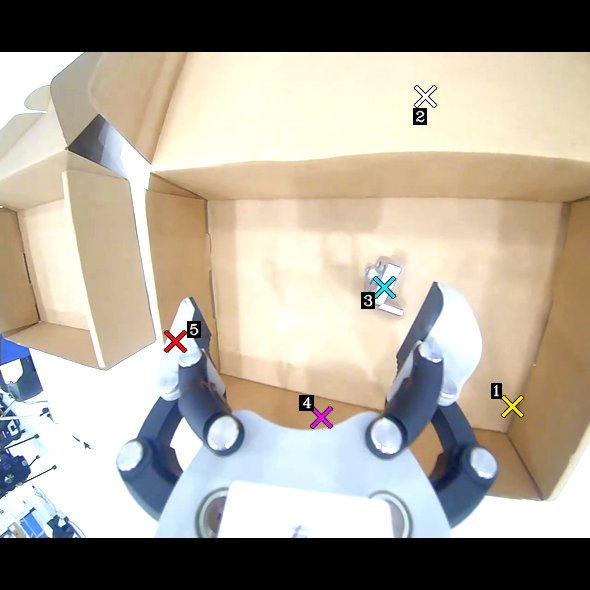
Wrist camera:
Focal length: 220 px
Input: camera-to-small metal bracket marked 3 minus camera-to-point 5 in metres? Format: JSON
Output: {"answer_m": 0.076}
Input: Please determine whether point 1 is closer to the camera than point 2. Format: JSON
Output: {"answer": false}
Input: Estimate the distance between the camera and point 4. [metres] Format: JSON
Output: {"answer_m": 0.207}
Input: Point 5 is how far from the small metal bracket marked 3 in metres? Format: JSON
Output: {"answer_m": 0.142}
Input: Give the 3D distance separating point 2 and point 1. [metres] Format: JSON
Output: {"answer_m": 0.242}
